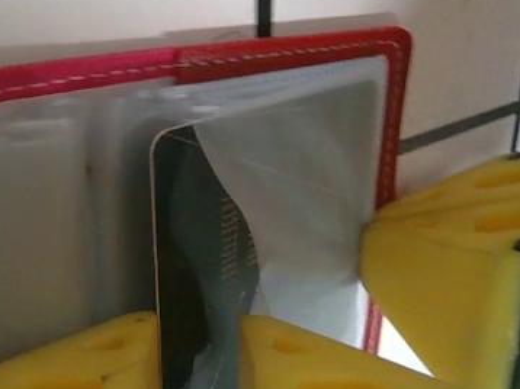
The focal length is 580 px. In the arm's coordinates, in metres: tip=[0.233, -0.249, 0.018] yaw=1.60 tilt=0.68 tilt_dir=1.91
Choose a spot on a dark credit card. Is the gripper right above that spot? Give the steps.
Dark credit card: pixel (192, 244)
Going straight down, the gripper lands at: (190, 332)
Offset right in the image ~ 0.001 m
Offset up in the image ~ 0.016 m
Image right, in the arm's axes = (cos(yaw), sin(yaw)) = (cos(1.60), sin(1.60)) = (-0.029, 1.000)
Image up, in the arm's axes = (-sin(yaw), cos(yaw)) = (-1.000, -0.029)
Move = offset right * image right + offset up * image up = 0.001 * (-0.029, 1.000) + 0.016 * (-1.000, -0.029) = (-0.016, 0.001) m
Goal = tip + move = (0.233, -0.249) + (-0.016, 0.001) = (0.217, -0.248) m
Distance to move = sqrt((-0.016)**2 + 0.001**2) = 0.016 m
Lined up (within 0.02 m)? 0.016 < 0.02, so yes
